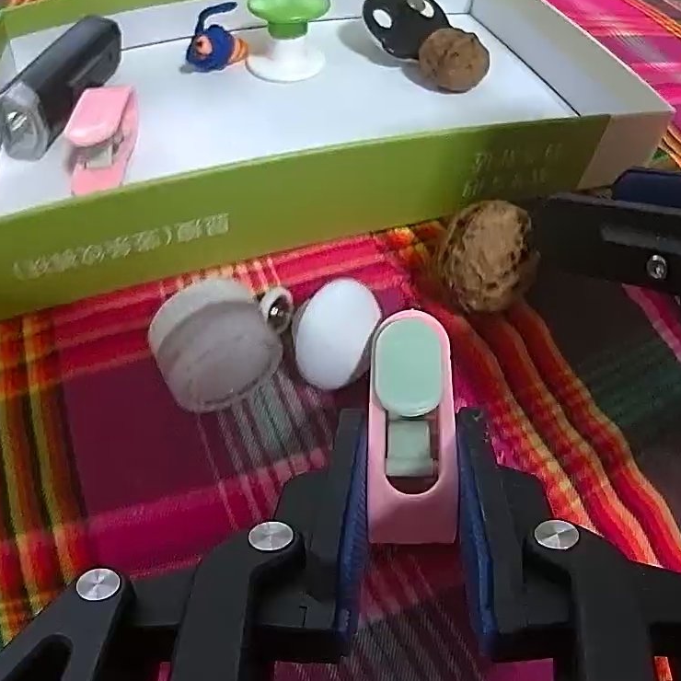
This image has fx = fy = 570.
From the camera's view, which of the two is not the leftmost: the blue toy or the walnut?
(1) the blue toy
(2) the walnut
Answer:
(2) the walnut
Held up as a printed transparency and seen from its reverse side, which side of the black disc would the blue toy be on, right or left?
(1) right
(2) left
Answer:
(1) right
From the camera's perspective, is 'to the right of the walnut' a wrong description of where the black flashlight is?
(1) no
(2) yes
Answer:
(2) yes
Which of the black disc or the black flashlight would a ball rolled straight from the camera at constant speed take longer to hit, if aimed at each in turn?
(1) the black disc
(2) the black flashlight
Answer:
(1) the black disc
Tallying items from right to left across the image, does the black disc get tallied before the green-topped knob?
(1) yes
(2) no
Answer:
(1) yes
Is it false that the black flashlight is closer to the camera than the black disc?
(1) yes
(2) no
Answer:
(2) no
